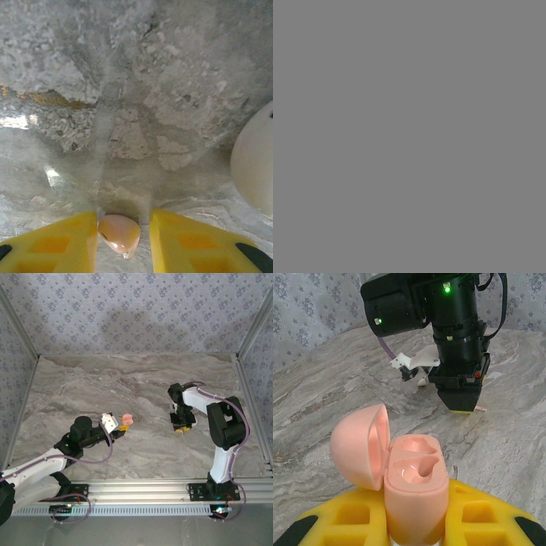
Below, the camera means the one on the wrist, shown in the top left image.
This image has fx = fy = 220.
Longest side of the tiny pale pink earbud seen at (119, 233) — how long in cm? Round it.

2 centimetres

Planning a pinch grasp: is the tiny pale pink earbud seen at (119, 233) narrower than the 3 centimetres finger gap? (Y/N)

Y

